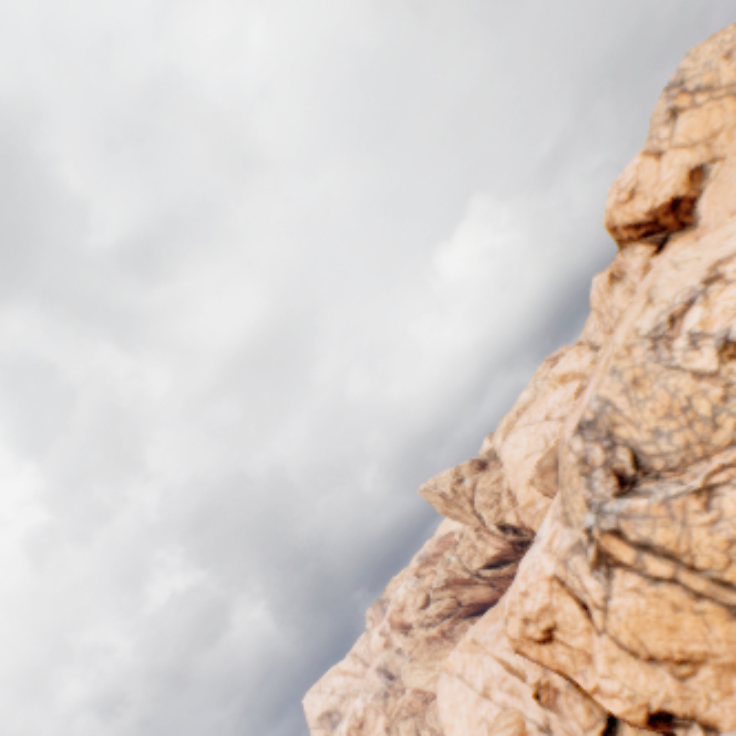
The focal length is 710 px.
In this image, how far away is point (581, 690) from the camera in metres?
35.1

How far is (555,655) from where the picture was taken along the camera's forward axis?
111 ft

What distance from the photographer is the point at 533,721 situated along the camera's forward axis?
160 ft

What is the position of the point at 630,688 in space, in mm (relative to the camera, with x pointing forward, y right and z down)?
(29159, 10906, 13582)

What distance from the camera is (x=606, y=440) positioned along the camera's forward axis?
3055 centimetres

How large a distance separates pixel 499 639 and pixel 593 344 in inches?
933

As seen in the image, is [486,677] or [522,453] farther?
[522,453]

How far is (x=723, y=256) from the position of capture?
96.4 ft

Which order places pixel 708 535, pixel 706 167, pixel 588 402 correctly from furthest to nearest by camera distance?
1. pixel 706 167
2. pixel 588 402
3. pixel 708 535

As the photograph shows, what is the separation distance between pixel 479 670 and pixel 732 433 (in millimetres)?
34923

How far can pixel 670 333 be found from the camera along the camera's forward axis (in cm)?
2882

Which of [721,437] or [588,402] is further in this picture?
[588,402]

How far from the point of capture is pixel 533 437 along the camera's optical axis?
59.4 m

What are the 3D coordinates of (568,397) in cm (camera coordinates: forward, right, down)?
(5862, 1544, 315)

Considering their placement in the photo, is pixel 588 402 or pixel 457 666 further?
pixel 457 666

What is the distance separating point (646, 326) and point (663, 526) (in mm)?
7739

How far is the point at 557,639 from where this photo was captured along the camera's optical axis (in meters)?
33.2

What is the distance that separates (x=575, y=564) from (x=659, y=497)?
17.0 ft

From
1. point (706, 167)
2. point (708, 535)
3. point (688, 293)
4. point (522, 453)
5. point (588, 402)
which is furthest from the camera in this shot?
point (522, 453)

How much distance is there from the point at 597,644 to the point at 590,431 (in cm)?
913

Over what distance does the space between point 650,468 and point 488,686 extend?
31.0 m

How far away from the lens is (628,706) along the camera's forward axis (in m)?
29.4

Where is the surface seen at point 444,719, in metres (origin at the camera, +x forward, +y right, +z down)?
(55.72, 6.45, 29.45)
